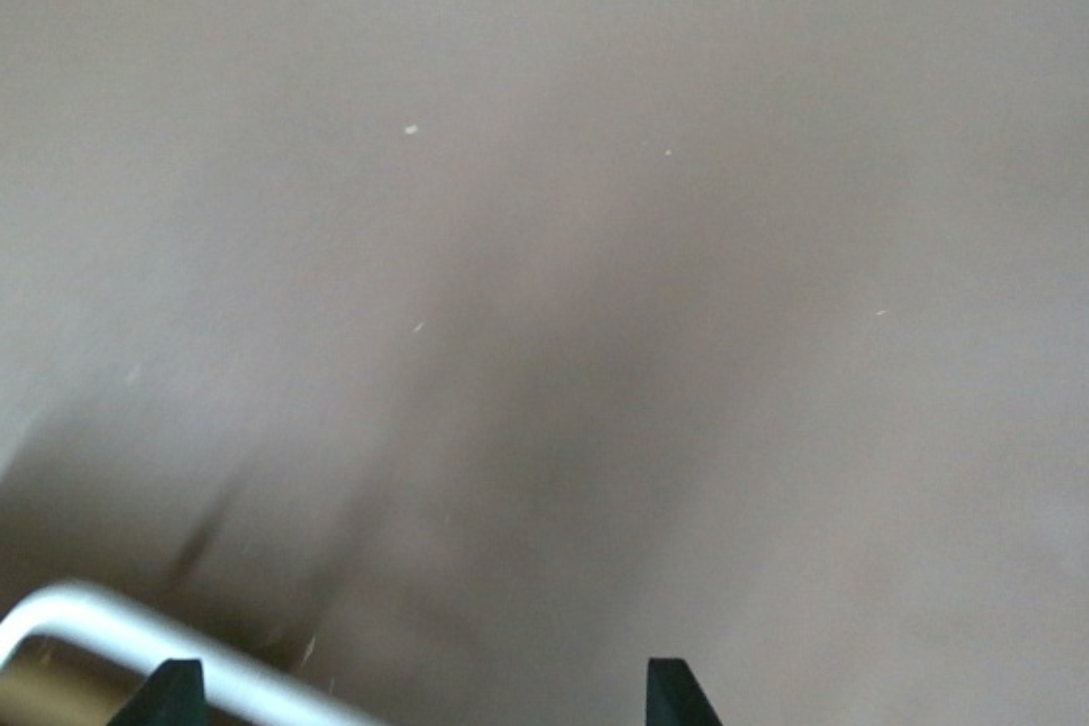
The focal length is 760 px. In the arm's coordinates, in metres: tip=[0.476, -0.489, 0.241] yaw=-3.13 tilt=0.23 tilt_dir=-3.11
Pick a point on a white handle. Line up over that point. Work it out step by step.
White handle: pixel (72, 610)
Spot straight below the gripper: (351, 484)
Gap right in the picture ~ -0.108 m
Gap up in the picture ~ -0.019 m
Picture right, in the arm's axes = (cos(yaw), sin(yaw)) = (cos(-3.13), sin(-3.13)) = (-1.000, -0.012)
Picture up, in the arm's axes = (-sin(yaw), cos(yaw)) = (0.012, -1.000)
Move = gap right * picture right + gap up * picture up = -0.108 * (-1.000, -0.012) + (-0.019) * (0.012, -1.000) = (0.108, 0.020) m
Goal = tip + move = (0.476, -0.489) + (0.108, 0.020) = (0.584, -0.469) m
Length of the move = sqrt(0.108**2 + 0.020**2) = 0.110 m
Already lined up (within 0.02 m)? 0.110 >= 0.02, so no
